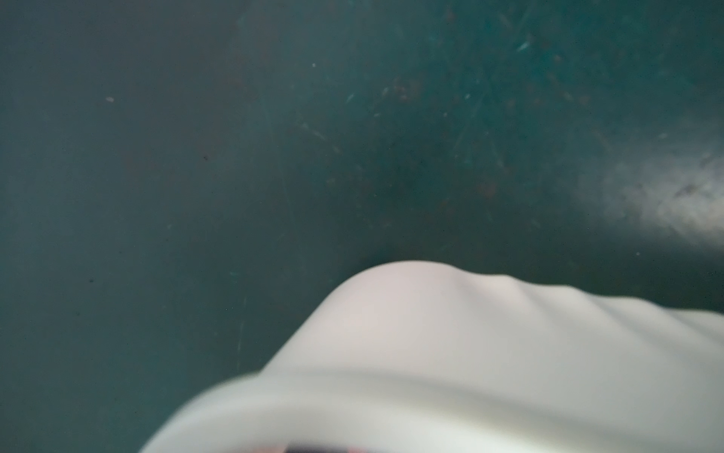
Input: Is point <120, 272> nearer than 200 millimeters to the camera or not? Answer yes or no.
Output: yes
Input: At what distance from the camera does point <289, 232> appear? Roughly is fine.
Output: 92 millimeters
Input: Is it the case that point <275, 190> is closer to the camera than point <594, 55>? Answer yes or no.
Output: no
Input: Which is closer to the camera if you compare point <155, 255> and point <487, 153>?
Output: point <487, 153>
